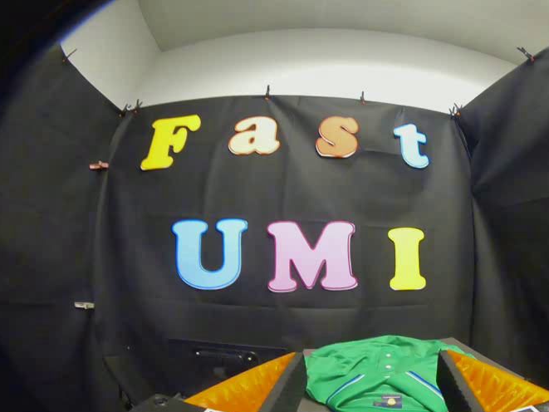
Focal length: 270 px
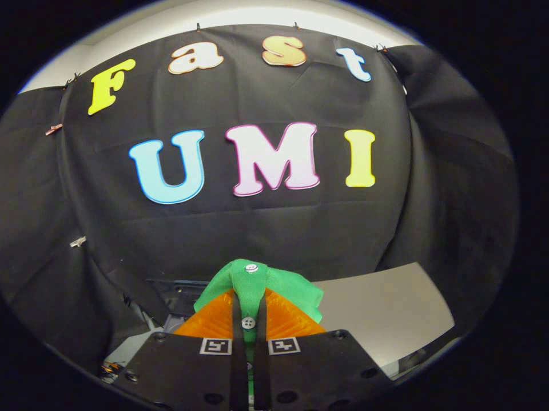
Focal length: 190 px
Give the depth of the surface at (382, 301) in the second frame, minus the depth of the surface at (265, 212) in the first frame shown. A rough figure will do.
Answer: -0.80 metres
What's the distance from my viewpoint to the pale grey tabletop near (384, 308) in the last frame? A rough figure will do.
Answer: 0.31 metres
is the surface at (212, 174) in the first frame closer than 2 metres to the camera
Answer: yes
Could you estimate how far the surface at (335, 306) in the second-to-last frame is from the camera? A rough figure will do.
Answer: 0.96 metres
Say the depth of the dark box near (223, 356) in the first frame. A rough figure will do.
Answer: 0.60 metres
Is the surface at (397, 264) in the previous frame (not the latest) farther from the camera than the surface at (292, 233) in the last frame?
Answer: yes
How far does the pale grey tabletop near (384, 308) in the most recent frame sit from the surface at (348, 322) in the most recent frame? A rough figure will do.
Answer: 0.10 metres
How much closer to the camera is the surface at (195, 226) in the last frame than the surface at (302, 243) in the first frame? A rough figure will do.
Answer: 0.34 metres
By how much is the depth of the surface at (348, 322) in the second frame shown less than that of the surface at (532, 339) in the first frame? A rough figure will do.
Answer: 0.20 metres
